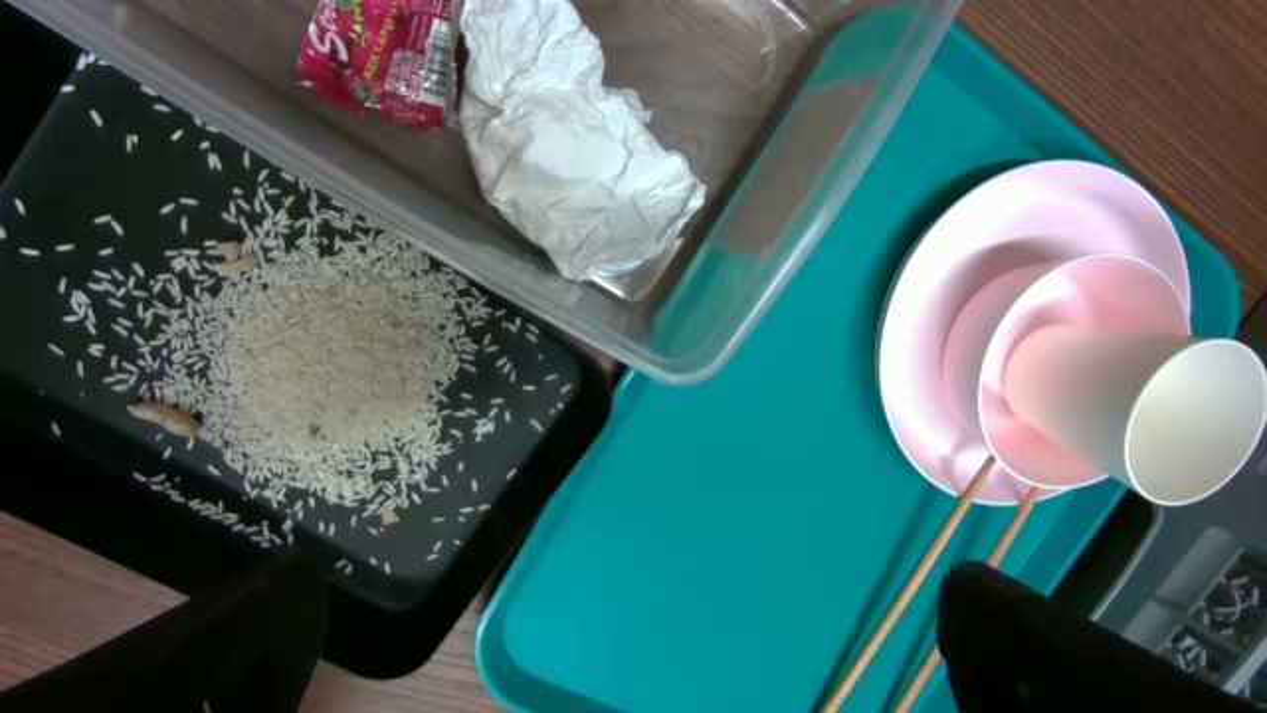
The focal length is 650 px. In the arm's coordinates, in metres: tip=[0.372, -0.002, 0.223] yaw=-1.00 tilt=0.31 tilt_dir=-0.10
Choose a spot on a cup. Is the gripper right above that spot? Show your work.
Cup: at (1145, 399)
Going straight down, the gripper lands at: (544, 329)
Gap right in the picture ≈ 0.245 m
Gap up in the picture ≈ -0.020 m
Picture right, in the arm's axes = (cos(yaw), sin(yaw)) = (cos(-1.00), sin(-1.00)) = (0.540, -0.841)
Picture up, in the arm's axes = (-sin(yaw), cos(yaw)) = (0.841, 0.540)
Move = gap right × picture right + gap up × picture up = 0.245 × (0.540, -0.841) + (-0.020) × (0.841, 0.540) = (0.115, -0.217) m
New position = tip + move = (0.372, -0.002) + (0.115, -0.217) = (0.487, -0.219) m
Distance to move = √(0.115² + (-0.217)²) = 0.246 m
Lined up (within 0.02 m)? 0.246 ≥ 0.02, so no
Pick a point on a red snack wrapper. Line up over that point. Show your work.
Red snack wrapper: at (377, 52)
Going straight down, the gripper lands at: (544, 329)
Gap right in the picture ≈ -0.066 m
Gap up in the picture ≈ 0.117 m
Picture right, in the arm's axes = (cos(yaw), sin(yaw)) = (cos(-1.00), sin(-1.00)) = (0.540, -0.841)
Picture up, in the arm's axes = (-sin(yaw), cos(yaw)) = (0.841, 0.540)
Move = gap right × picture right + gap up × picture up = -0.066 × (0.540, -0.841) + 0.117 × (0.841, 0.540) = (0.063, 0.119) m
New position = tip + move = (0.372, -0.002) + (0.063, 0.119) = (0.435, 0.117) m
Distance to move = √(0.063² + 0.119²) = 0.135 m
Lined up to begin with (within 0.02 m)? 0.135 ≥ 0.02, so no
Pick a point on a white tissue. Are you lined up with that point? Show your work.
White tissue: at (583, 181)
Going straight down, the gripper lands at: (544, 329)
Gap right in the picture ≈ 0.014 m
Gap up in the picture ≈ 0.067 m
Picture right, in the arm's axes = (cos(yaw), sin(yaw)) = (cos(-1.00), sin(-1.00)) = (0.540, -0.841)
Picture up, in the arm's axes = (-sin(yaw), cos(yaw)) = (0.841, 0.540)
Move = gap right × picture right + gap up × picture up = 0.014 × (0.540, -0.841) + 0.067 × (0.841, 0.540) = (0.064, 0.024) m
New position = tip + move = (0.372, -0.002) + (0.064, 0.024) = (0.436, 0.022) m
Distance to move = √(0.064² + 0.024²) = 0.068 m
Lined up (within 0.02 m)? 0.068 ≥ 0.02, so no
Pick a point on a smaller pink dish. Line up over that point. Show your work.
Smaller pink dish: at (1111, 294)
Going straight down, the gripper lands at: (544, 329)
Gap right in the picture ≈ 0.289 m
Gap up in the picture ≈ 0.017 m
Picture right, in the arm's axes = (cos(yaw), sin(yaw)) = (cos(-1.00), sin(-1.00)) = (0.540, -0.841)
Picture up, in the arm's axes = (-sin(yaw), cos(yaw)) = (0.841, 0.540)
Move = gap right × picture right + gap up × picture up = 0.289 × (0.540, -0.841) + 0.017 × (0.841, 0.540) = (0.170, -0.234) m
New position = tip + move = (0.372, -0.002) + (0.170, -0.234) = (0.542, -0.236) m
Distance to move = √(0.170² + (-0.234)²) = 0.289 m
Lined up to begin with (within 0.02 m)? 0.289 ≥ 0.02, so no
